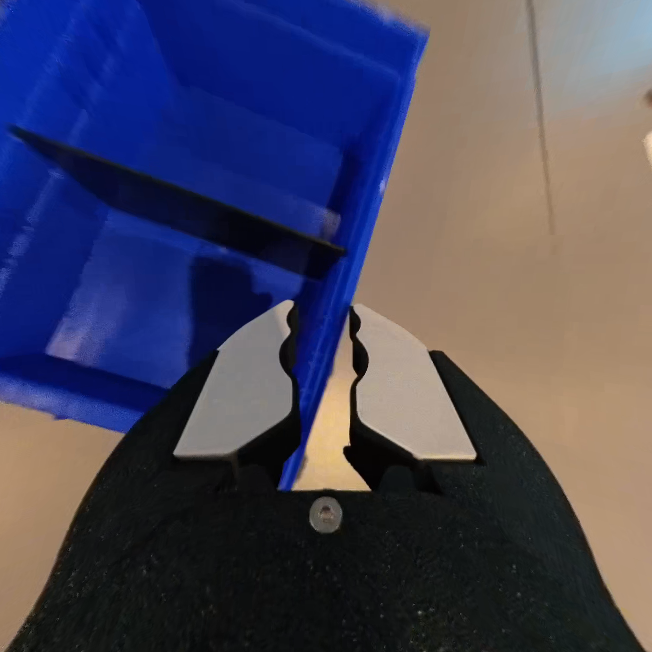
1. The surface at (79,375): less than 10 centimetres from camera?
no
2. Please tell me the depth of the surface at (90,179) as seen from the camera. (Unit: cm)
18.3 centimetres
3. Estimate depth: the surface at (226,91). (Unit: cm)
24.4 centimetres
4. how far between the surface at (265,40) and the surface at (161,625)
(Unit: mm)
297 millimetres
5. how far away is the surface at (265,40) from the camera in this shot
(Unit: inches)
7.8 inches
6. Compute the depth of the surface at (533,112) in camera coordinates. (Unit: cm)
31.0 centimetres
